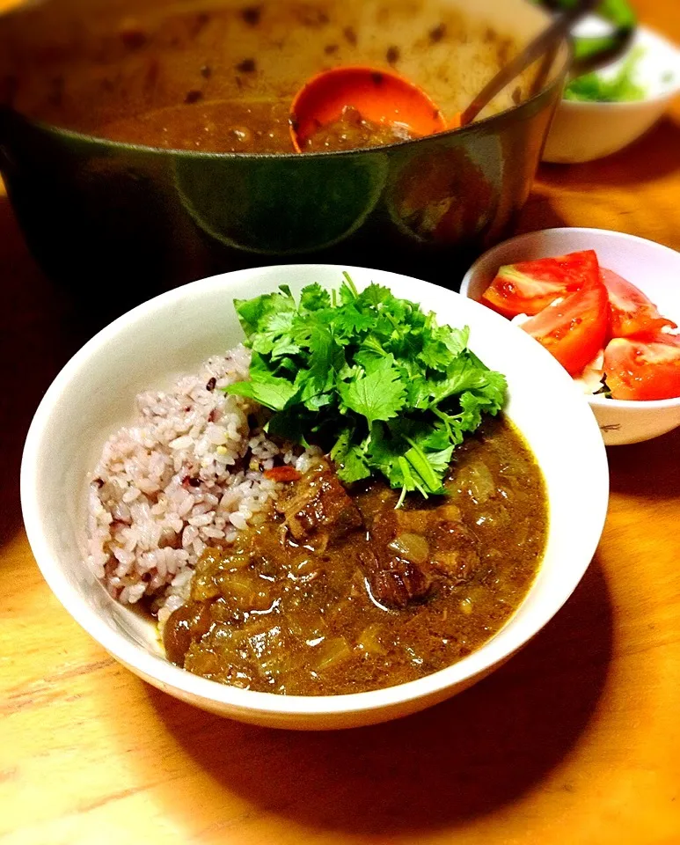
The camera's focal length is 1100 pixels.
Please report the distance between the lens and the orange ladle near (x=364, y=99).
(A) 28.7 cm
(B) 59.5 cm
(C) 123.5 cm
B
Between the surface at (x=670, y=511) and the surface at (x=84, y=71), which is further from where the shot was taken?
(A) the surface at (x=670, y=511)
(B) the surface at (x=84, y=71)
B
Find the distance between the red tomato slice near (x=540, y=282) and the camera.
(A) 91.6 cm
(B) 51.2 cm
B
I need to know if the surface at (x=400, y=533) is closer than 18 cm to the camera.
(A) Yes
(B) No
B
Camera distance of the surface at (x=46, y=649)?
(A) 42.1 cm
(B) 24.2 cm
A
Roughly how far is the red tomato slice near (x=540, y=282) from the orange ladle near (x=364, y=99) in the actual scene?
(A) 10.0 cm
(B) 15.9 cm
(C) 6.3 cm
B
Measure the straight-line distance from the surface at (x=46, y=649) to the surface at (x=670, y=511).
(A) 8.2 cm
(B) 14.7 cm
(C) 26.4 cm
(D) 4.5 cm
C
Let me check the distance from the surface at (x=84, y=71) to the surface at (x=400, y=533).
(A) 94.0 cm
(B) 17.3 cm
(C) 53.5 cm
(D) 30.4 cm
D
